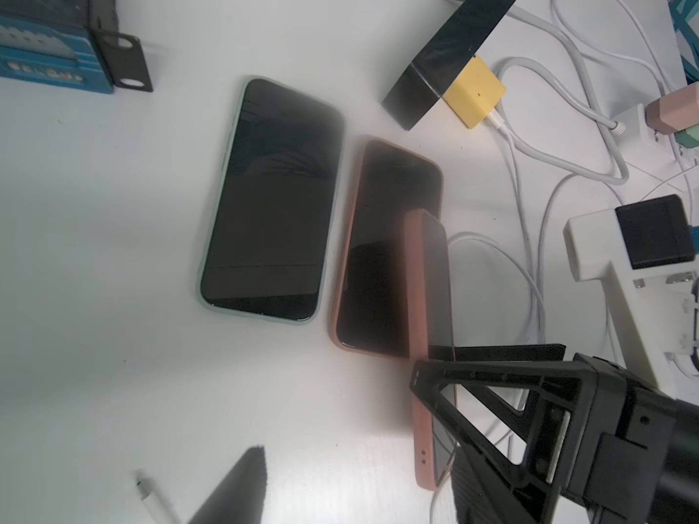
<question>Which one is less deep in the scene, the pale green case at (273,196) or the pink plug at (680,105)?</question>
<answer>the pale green case</answer>
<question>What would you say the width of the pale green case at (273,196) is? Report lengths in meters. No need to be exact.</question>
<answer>about 0.07 m</answer>
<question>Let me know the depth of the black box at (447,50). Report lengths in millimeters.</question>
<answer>about 236 mm</answer>
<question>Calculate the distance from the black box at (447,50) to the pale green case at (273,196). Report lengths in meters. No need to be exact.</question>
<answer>about 0.16 m</answer>
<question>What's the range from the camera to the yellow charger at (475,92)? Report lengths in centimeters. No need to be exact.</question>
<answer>about 27 cm</answer>
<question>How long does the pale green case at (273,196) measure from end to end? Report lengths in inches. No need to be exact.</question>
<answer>about 6 in</answer>
